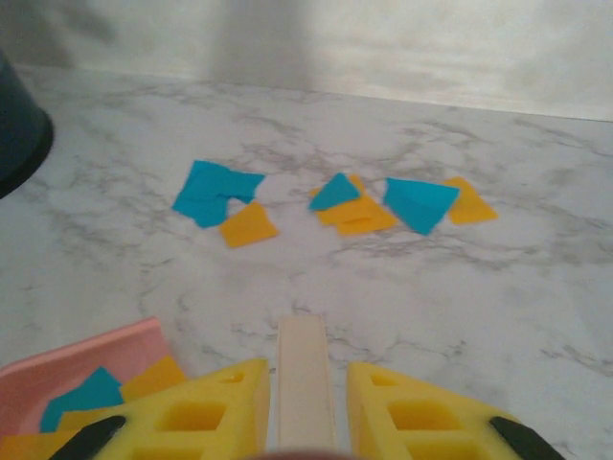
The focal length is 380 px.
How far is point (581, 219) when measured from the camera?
39.5cm

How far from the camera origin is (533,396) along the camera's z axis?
28.7cm

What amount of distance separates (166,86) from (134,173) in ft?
0.592

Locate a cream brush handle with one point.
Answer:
(305, 374)

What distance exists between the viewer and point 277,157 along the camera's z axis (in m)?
0.450

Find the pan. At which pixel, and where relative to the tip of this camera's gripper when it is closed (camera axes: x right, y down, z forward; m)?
(85, 364), offset (-0.167, 0.063, 0.189)

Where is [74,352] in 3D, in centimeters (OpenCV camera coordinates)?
(-17.5, 9.0, 28.2)

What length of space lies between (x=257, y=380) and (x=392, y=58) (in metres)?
0.489

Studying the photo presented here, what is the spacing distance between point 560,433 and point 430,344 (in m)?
0.106

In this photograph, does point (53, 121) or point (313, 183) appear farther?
point (53, 121)

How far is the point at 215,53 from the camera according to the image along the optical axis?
513 millimetres

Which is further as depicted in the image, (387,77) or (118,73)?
(118,73)

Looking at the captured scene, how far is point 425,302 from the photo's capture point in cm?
33.5

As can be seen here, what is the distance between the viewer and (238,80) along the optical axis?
54.0 centimetres

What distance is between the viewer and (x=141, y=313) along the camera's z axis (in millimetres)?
326

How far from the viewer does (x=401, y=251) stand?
0.369 meters

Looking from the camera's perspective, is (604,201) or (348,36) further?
(348,36)

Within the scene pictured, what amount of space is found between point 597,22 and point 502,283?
12.40 inches

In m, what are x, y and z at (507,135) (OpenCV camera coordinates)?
(0.257, -0.124, 0.478)
